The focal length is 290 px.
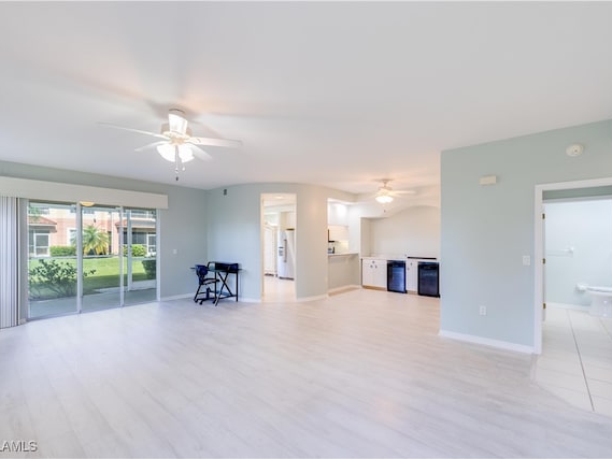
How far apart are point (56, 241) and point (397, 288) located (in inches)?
290

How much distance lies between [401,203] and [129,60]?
6.57 m

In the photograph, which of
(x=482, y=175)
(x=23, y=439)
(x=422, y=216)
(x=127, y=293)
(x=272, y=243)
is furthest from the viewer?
(x=272, y=243)

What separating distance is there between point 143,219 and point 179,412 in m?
5.05

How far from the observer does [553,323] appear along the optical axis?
4.72 m

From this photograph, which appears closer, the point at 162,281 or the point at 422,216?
the point at 162,281

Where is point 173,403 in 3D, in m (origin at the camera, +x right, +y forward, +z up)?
(-1.12, 2.44, -1.48)

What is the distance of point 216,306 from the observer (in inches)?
234

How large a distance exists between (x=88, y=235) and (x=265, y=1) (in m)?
5.83

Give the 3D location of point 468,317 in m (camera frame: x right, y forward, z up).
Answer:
(2.21, 3.90, -1.20)

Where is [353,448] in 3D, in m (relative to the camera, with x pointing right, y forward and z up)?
(0.31, 1.90, -1.45)

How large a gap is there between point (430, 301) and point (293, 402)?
487cm

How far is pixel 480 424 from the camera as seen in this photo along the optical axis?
7.03 feet

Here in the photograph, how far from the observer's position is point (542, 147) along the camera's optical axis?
3394 mm

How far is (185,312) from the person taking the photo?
5.51 m

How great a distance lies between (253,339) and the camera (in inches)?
158

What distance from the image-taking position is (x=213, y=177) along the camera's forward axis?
5.95m

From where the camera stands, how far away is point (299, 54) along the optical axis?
75.7 inches

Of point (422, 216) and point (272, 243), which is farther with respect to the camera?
point (272, 243)

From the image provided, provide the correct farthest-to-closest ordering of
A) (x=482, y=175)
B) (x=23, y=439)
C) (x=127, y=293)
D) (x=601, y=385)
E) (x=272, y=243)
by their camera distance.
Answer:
(x=272, y=243), (x=127, y=293), (x=482, y=175), (x=601, y=385), (x=23, y=439)

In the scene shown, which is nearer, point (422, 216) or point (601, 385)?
point (601, 385)

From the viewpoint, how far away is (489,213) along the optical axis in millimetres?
3755

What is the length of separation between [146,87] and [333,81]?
4.99ft
